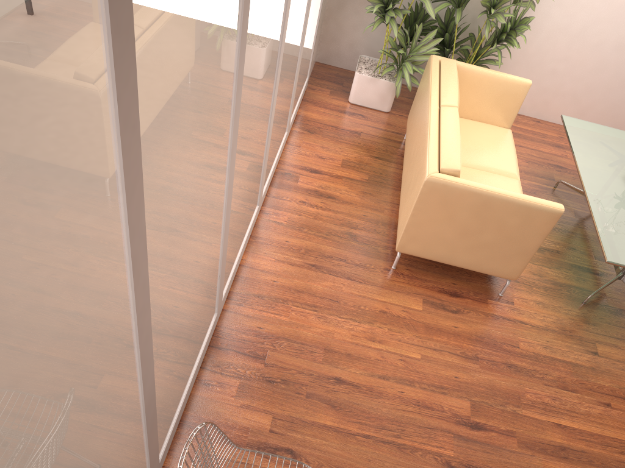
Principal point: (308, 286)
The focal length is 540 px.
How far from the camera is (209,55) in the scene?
5.29 ft

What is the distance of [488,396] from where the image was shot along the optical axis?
3192 millimetres

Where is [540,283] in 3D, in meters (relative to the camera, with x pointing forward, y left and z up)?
(3.96, -1.70, 0.02)

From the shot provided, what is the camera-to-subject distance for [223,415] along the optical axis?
110 inches

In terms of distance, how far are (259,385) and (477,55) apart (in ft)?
12.9

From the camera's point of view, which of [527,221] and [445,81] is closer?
[527,221]

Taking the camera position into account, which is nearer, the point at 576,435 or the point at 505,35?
the point at 576,435

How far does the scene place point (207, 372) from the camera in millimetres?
2962

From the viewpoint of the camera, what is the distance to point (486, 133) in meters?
4.45

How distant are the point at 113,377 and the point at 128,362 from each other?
0.37 ft

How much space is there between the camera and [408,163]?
406cm

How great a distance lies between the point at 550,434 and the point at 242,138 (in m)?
2.36

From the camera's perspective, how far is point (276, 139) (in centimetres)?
391

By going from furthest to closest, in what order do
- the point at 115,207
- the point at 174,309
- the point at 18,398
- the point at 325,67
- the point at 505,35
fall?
the point at 325,67 > the point at 505,35 > the point at 174,309 > the point at 115,207 > the point at 18,398

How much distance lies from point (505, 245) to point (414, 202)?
664mm

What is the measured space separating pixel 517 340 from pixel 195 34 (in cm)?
288

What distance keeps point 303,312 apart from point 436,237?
3.28ft

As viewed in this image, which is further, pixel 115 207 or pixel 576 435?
pixel 576 435

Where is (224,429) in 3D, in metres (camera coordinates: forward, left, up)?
(2.75, 0.43, -0.74)

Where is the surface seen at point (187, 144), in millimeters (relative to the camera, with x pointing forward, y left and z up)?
(1621, 363, 426)

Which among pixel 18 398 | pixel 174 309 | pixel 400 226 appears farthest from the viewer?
pixel 400 226

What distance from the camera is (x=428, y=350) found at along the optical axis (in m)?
3.35

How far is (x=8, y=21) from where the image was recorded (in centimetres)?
67
